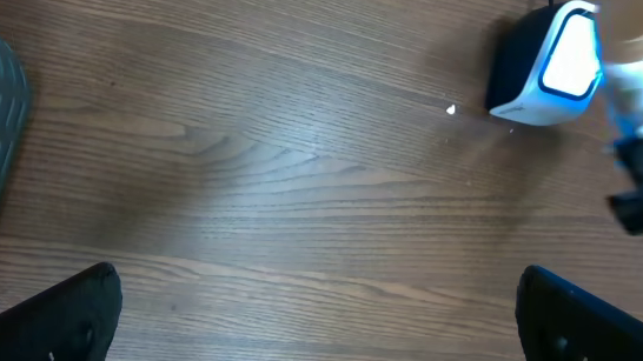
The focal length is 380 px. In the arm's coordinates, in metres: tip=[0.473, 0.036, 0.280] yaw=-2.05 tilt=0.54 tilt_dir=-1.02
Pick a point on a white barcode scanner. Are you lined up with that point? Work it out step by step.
White barcode scanner: at (545, 74)
Spot straight below the gripper: (223, 185)
Gap right in the image ≈ 0.314 m
Gap up in the image ≈ 0.116 m
Image right, in the arm's axes = (cos(yaw), sin(yaw)) = (cos(-2.05), sin(-2.05)) = (-0.461, -0.887)
Image up, in the arm's axes = (-sin(yaw), cos(yaw)) = (0.887, -0.461)
Move = gap right * image right + gap up * image up = 0.314 * (-0.461, -0.887) + 0.116 * (0.887, -0.461) = (-0.042, -0.332) m
New position = tip + move = (0.473, 0.036) + (-0.042, -0.332) = (0.431, -0.296) m
Distance to move = sqrt((-0.042)^2 + (-0.332)^2) = 0.335 m
Lined up (within 0.02 m)? 0.335 >= 0.02, so no
